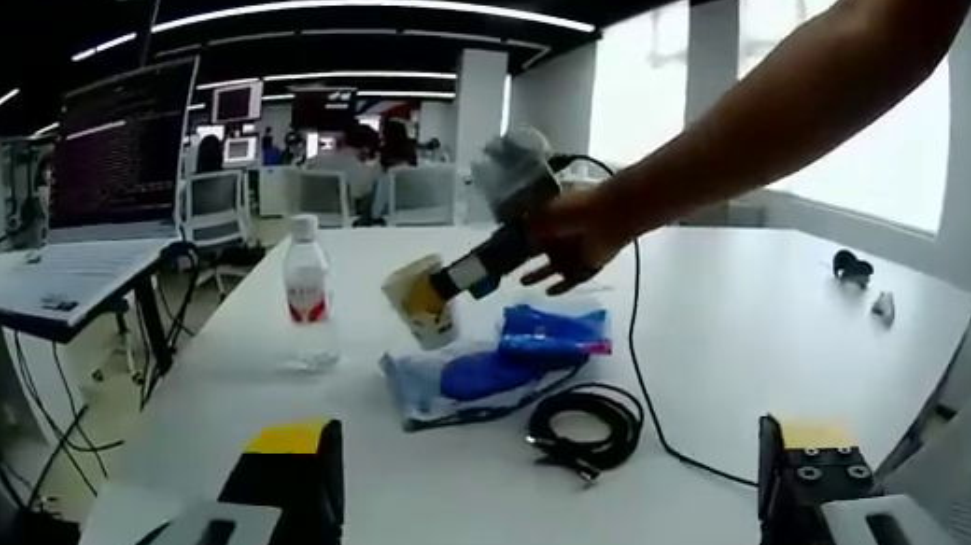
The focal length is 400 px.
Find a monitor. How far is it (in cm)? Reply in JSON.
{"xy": [232, 103], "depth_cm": 243.3}
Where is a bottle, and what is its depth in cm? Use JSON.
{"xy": [307, 273], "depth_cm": 36.8}
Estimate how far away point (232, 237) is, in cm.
210.1
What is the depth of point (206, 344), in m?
0.391
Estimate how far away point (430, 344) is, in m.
0.387
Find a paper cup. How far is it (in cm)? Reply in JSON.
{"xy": [422, 310], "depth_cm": 36.2}
